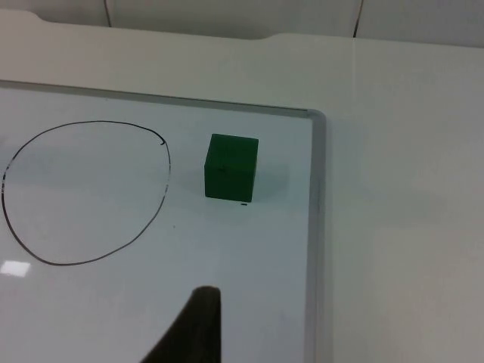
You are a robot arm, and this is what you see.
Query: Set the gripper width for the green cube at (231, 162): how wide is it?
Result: 4.9 centimetres
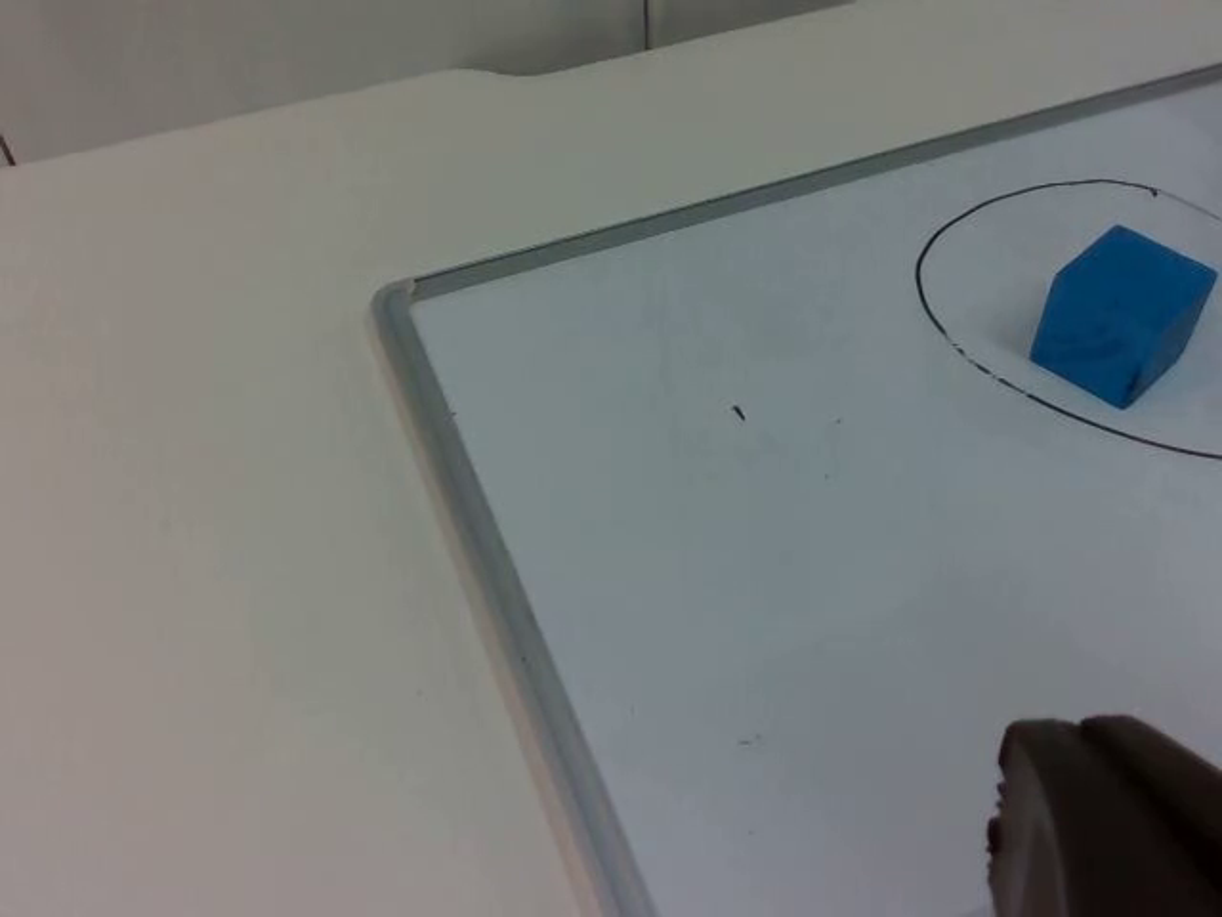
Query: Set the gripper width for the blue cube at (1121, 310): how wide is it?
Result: 6.3 centimetres
